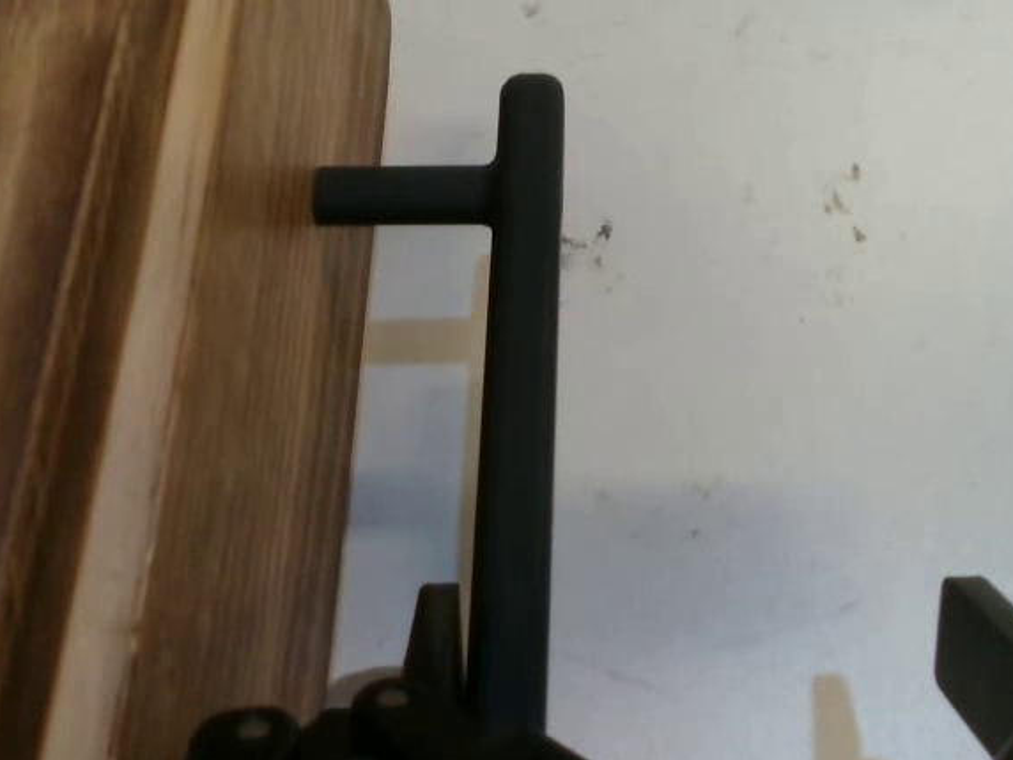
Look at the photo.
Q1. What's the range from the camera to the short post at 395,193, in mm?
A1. 237 mm

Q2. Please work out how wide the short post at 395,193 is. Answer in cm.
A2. 1.2 cm

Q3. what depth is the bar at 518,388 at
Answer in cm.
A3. 20.8 cm

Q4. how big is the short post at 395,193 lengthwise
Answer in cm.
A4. 3.9 cm

